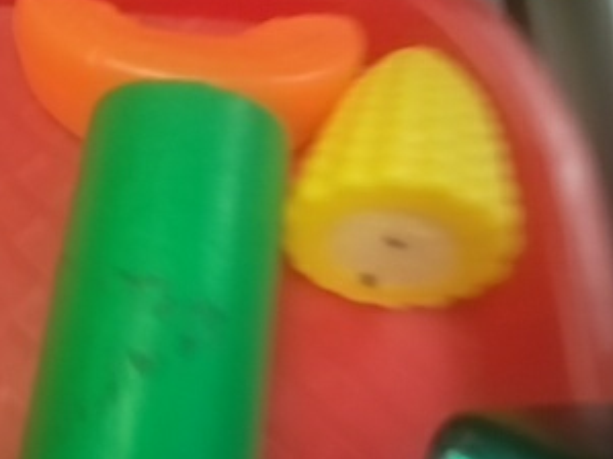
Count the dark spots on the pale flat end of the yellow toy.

There are two dark spots on the pale flat end.

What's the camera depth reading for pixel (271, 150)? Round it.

Approximately 10 centimeters

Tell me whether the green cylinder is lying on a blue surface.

No, the surface is red.

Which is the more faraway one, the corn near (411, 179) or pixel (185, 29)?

Pixel (185, 29)

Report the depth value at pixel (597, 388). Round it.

Approximately 11 centimeters

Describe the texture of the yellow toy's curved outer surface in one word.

Bumpy

